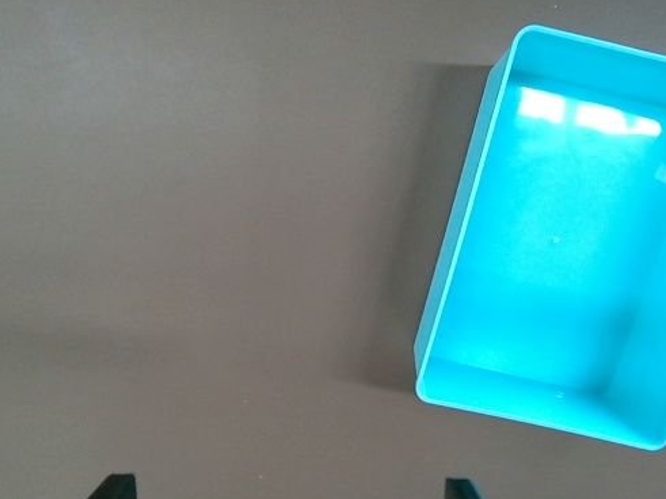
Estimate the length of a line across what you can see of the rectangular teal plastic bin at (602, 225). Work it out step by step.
True size ≈ 31.8 cm
Edge pixels: (548, 426), (650, 53)
Size in pixels = √((650 - 548)² + (426 - 53)²) = 387 px
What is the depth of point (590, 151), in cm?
51.2
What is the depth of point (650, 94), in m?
0.473
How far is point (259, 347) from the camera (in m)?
0.573
